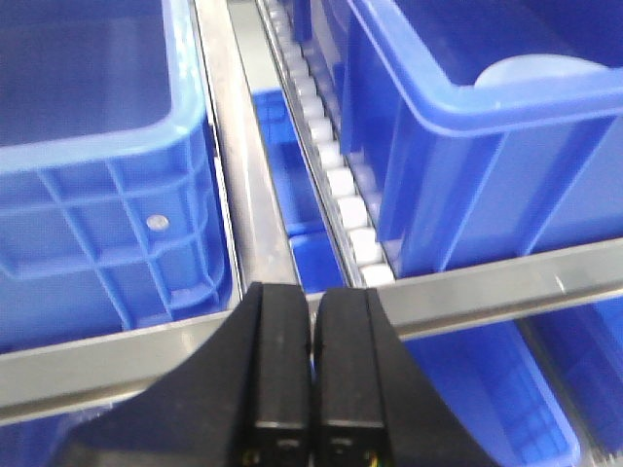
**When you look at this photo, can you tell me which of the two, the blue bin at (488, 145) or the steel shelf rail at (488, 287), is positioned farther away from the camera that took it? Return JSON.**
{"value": "steel shelf rail"}

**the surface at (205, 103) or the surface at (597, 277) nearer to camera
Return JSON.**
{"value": "surface at (205, 103)"}

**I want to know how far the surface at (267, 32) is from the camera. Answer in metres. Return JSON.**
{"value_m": 0.680}

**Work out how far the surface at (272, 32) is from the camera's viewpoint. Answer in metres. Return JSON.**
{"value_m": 0.678}

